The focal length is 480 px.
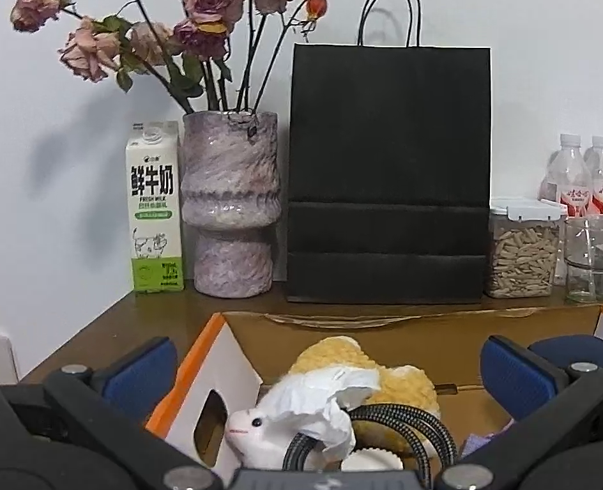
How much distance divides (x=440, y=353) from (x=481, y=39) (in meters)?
0.495

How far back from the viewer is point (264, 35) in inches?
25.22

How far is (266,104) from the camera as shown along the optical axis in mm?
669

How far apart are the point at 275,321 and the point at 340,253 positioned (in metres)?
0.241

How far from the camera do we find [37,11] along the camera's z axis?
1.578 ft

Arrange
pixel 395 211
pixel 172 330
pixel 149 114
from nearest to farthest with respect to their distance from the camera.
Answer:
pixel 172 330, pixel 395 211, pixel 149 114

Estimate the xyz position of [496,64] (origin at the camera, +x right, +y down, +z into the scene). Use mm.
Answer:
(288, -267, 633)

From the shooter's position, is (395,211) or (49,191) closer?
(395,211)

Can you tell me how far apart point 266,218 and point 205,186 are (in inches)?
3.43

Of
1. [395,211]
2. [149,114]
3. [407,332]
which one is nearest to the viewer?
[407,332]

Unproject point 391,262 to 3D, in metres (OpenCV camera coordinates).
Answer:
(0.112, 0.022, 0.589)

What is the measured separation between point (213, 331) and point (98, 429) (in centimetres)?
26.7

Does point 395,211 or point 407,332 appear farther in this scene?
point 395,211

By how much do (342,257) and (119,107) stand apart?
427mm

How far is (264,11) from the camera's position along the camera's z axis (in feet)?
1.619

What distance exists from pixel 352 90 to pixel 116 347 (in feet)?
1.324

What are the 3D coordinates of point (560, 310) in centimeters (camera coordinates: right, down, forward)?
(21.4, 5.7, 35.4)

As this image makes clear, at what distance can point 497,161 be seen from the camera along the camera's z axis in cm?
66.4

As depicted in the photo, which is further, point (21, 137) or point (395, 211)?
point (21, 137)

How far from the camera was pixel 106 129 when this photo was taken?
27.91 inches

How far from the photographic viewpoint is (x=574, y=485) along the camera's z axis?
0.052 m

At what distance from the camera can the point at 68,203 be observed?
741 mm

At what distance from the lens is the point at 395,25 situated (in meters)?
0.636
